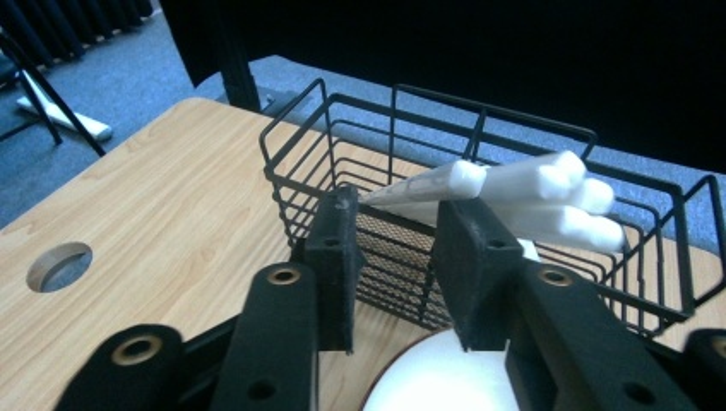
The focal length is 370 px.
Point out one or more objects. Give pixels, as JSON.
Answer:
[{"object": "black wire basket", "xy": [398, 245]}, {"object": "white spoons", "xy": [529, 194]}]

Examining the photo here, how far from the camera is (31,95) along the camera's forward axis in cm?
116.2

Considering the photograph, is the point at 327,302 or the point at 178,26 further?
the point at 178,26

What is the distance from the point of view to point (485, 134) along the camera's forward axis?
0.678 ft

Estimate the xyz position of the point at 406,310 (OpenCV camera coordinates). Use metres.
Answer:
(0.030, 0.072, 0.258)

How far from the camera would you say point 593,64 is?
0.922 meters

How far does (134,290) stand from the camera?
0.298 meters

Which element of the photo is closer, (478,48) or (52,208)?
(52,208)

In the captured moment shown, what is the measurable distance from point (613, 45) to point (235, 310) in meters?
1.021

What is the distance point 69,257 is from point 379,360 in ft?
0.925

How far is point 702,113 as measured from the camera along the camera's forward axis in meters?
0.902

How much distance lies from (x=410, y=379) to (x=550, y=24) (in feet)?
3.308

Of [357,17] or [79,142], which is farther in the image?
[79,142]

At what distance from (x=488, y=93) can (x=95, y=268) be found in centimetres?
107.2

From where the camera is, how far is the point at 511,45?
982mm

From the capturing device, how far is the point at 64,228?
340 mm

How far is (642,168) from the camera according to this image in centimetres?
126.7

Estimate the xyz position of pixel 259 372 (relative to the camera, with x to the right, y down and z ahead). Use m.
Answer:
(-0.014, 0.022, 0.050)
